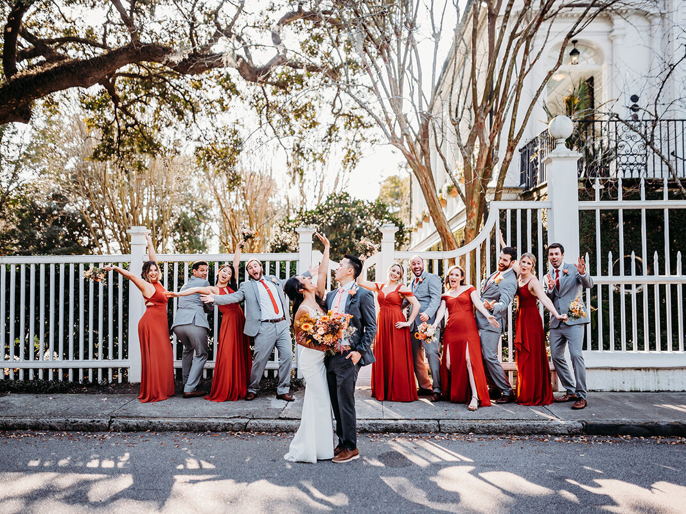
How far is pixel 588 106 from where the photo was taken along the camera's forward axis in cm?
1448

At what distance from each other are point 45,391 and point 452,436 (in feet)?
18.8

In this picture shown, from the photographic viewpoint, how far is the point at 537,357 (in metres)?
6.86

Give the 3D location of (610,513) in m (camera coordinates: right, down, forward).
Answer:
(1.87, 1.80, 3.90)

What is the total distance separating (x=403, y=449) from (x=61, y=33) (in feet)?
35.2

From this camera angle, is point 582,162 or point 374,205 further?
point 374,205

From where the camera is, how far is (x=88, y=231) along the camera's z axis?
23.8 meters

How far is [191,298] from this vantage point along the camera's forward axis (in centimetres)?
749

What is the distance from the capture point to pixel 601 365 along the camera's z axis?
24.6 ft

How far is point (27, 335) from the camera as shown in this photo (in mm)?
8625

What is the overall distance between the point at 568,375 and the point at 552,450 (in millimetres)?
1852

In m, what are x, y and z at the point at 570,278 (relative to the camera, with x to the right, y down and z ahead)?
(2.82, 0.27, 6.89)

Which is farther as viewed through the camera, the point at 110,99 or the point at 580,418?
the point at 110,99

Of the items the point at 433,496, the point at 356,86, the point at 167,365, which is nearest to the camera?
the point at 433,496

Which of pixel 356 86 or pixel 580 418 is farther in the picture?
pixel 356 86

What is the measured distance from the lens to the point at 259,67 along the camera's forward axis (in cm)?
1107

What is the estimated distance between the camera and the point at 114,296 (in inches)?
335

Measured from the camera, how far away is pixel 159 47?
1006cm

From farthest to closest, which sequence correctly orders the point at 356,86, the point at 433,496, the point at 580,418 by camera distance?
the point at 356,86 → the point at 580,418 → the point at 433,496

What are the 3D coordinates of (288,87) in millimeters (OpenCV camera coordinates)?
(-1143, -3519, 11395)

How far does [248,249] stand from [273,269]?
1313cm

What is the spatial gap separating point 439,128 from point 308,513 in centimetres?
800

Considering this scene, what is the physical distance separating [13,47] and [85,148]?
1055 cm
